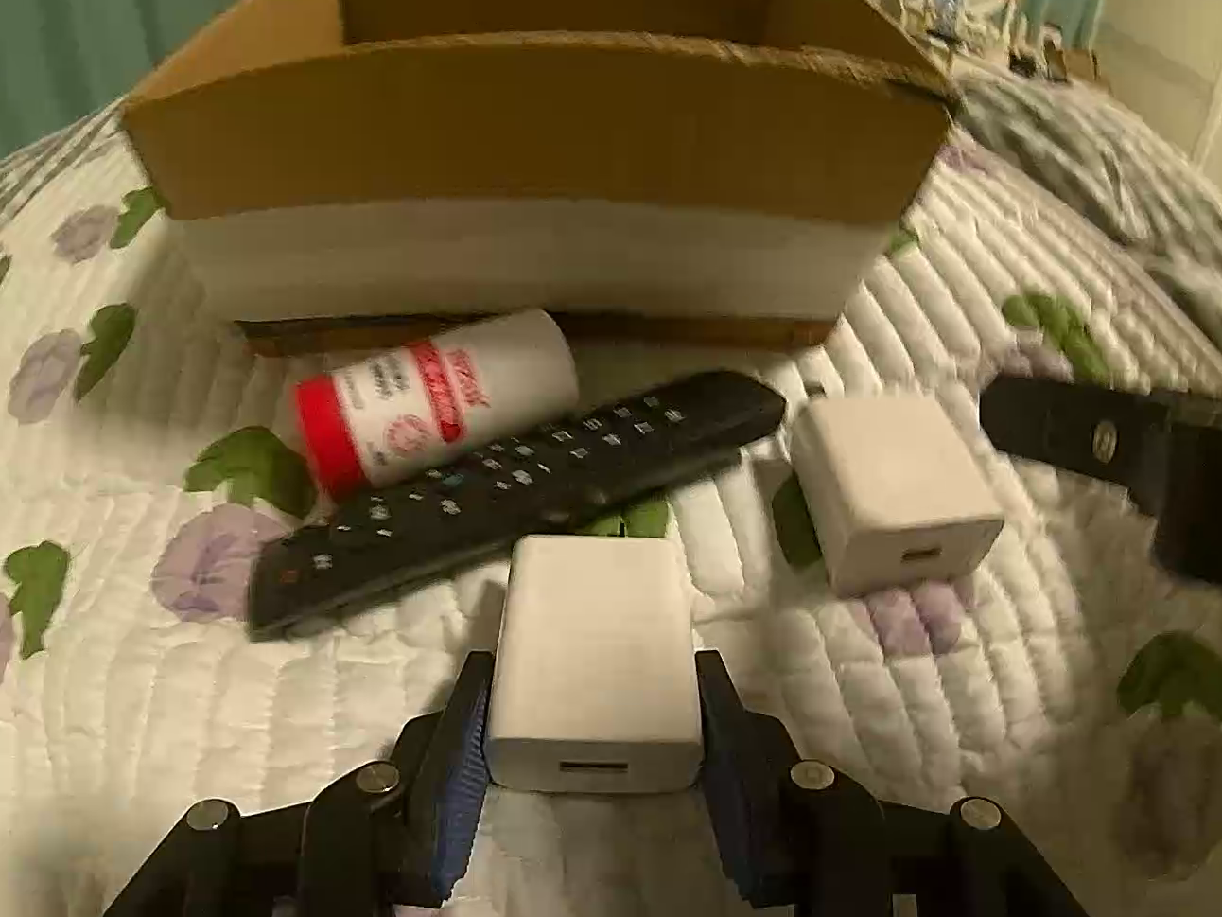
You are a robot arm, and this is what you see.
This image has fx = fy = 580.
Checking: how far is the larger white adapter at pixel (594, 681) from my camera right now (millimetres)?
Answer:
Approx. 103 millimetres
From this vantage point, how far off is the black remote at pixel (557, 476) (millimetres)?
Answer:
Approx. 145 millimetres
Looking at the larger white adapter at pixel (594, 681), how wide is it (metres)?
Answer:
Approx. 0.037 metres
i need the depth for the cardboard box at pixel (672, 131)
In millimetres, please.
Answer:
Approx. 111 millimetres
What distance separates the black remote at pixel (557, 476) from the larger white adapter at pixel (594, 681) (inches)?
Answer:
Approx. 2.3 inches
